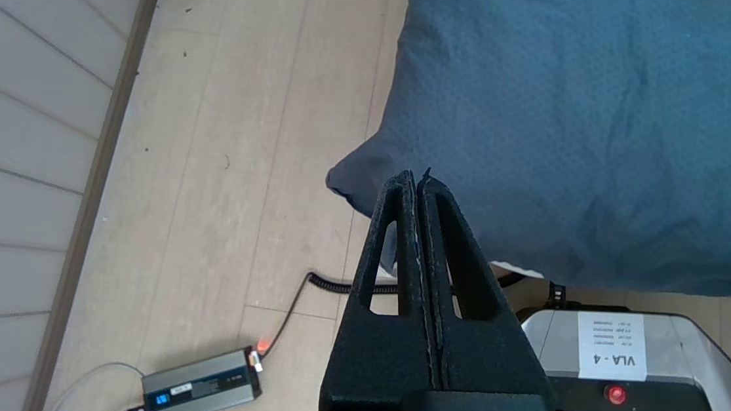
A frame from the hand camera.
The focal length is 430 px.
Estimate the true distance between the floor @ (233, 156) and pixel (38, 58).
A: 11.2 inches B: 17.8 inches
B
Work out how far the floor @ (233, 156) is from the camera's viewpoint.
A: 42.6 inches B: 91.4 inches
A
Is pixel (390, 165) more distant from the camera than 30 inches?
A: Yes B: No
B
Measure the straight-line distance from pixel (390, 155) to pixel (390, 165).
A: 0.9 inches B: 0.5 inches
B
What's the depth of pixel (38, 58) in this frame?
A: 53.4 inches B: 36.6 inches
B
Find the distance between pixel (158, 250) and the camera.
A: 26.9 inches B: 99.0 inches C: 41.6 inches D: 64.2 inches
C
